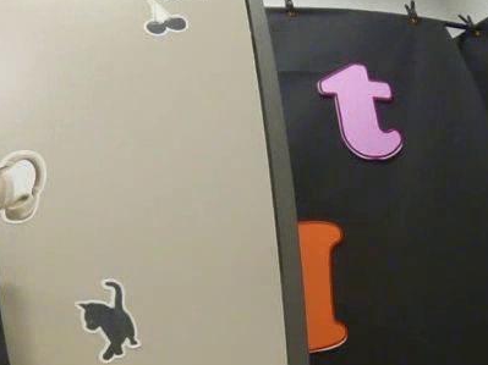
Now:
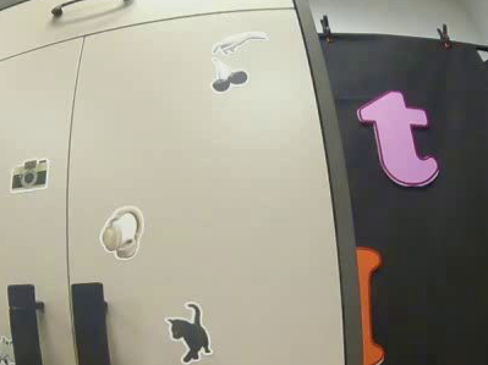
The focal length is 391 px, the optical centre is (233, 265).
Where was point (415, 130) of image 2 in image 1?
[377, 102]
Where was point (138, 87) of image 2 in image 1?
[63, 36]
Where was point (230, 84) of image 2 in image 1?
[166, 28]
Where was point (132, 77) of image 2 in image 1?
[58, 27]
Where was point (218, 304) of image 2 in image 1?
[142, 281]
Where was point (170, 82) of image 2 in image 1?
[98, 29]
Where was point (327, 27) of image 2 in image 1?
[289, 1]
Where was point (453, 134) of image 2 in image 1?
[418, 108]
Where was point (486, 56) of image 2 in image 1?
[455, 33]
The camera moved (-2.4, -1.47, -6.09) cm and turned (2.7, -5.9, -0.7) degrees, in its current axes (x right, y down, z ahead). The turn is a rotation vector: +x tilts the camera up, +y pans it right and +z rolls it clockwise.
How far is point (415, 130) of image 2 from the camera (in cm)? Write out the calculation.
Same point in image 1: (377, 102)
Lens distortion: too large to triangulate
Depth by eye ≈ 93.4 cm
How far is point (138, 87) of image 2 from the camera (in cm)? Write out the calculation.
Same point in image 1: (63, 36)
Lens distortion: too large to triangulate
Depth by eye ≈ 36.1 cm
